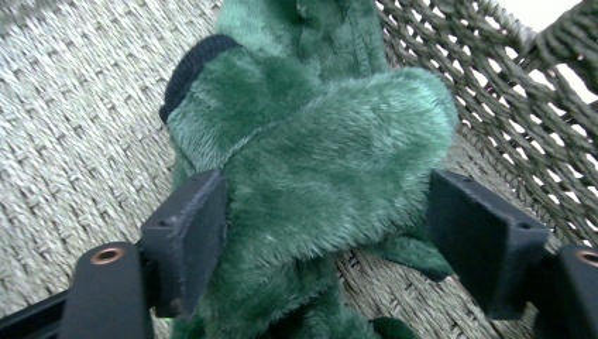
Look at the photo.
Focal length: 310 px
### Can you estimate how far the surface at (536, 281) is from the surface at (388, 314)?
~0.10 m

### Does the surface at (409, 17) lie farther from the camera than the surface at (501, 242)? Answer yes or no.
Yes

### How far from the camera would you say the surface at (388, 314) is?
~0.15 m

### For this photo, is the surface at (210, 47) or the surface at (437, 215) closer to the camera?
The surface at (437, 215)

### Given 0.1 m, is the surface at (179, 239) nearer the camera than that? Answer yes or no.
Yes

